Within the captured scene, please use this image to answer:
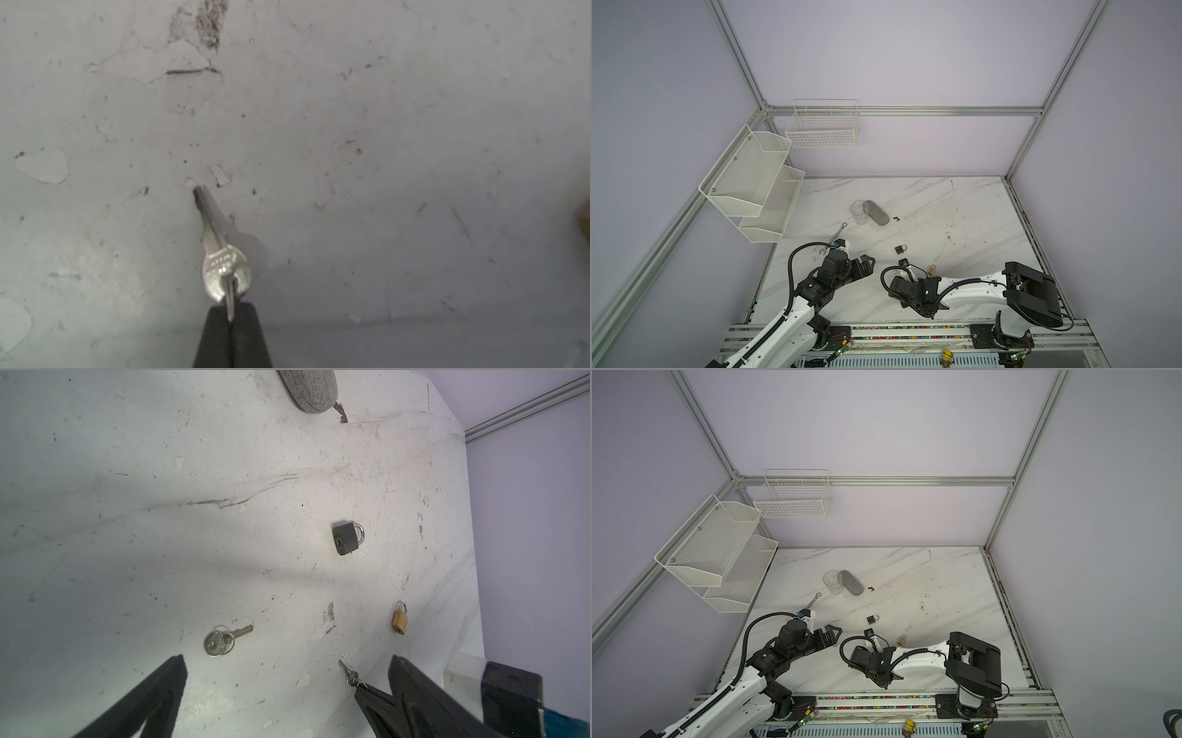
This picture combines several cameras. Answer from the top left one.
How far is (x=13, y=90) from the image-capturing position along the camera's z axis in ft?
0.305

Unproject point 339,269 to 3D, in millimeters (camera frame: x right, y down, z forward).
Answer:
(12, 24, 114)

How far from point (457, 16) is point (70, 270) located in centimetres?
14.6

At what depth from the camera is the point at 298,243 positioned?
111 mm

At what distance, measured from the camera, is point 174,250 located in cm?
10.5

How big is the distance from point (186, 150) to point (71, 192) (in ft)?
0.129

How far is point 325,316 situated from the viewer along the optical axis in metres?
0.114

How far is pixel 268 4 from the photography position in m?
0.105

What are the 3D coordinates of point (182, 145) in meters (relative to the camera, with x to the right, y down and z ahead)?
(-0.036, -0.012, 0.103)

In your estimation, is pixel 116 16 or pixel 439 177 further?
pixel 439 177

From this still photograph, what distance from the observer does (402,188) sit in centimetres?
11.6

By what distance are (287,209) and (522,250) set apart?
72mm

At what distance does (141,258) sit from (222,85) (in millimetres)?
57

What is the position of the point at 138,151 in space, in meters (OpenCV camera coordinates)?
(-0.050, -0.010, 0.101)

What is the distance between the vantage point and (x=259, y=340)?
0.084 m

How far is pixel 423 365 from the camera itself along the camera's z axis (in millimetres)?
120

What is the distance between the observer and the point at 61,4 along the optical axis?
0.093 m

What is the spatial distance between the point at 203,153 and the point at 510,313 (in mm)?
103

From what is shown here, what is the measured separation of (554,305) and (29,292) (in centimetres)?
16.1
